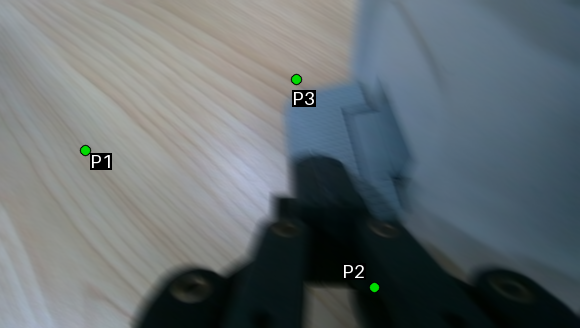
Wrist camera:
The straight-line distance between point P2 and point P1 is 15.0 centimetres.
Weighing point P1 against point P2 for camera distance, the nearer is point P2.
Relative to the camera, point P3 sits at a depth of 16.8 centimetres.
